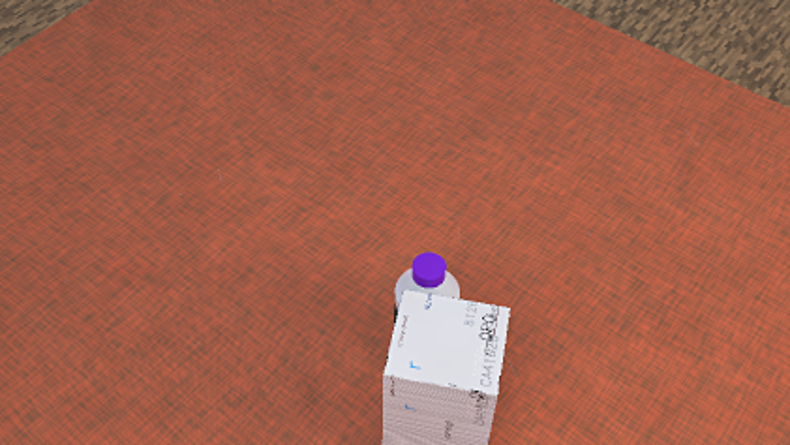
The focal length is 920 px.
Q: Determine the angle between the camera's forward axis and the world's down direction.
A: 40 deg
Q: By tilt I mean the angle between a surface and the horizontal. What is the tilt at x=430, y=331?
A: 0 deg
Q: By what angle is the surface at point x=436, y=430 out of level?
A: 90 deg
